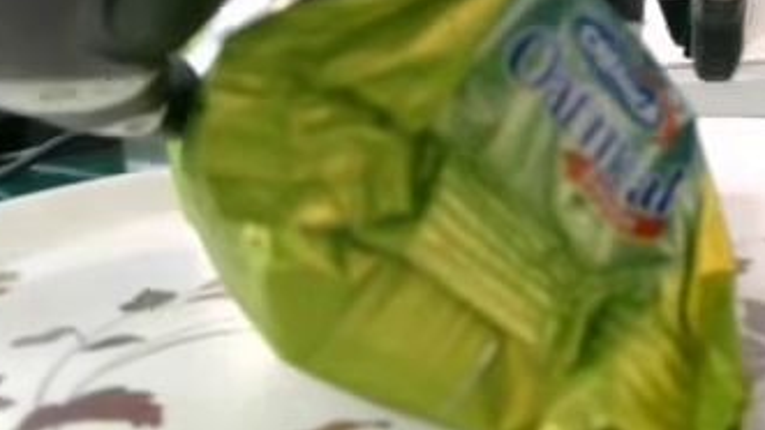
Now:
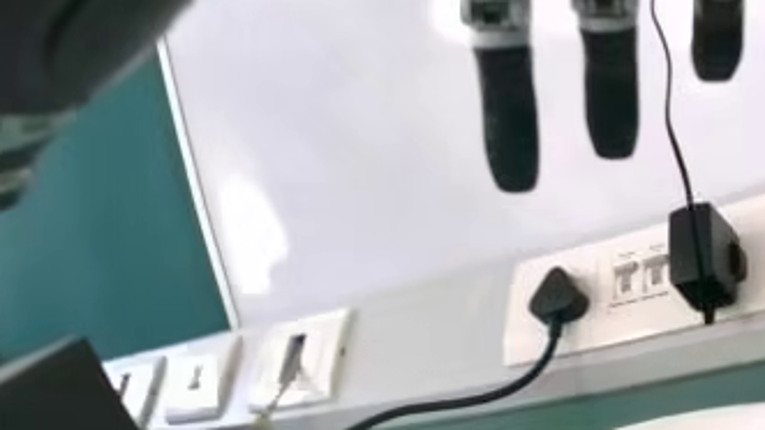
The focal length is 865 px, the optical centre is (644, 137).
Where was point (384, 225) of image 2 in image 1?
out of view
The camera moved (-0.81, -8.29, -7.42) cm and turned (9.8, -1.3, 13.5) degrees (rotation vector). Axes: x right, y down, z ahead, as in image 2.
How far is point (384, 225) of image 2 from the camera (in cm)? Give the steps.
In image 1: out of view, so can't triangulate
Depth ≈ 72.0 cm
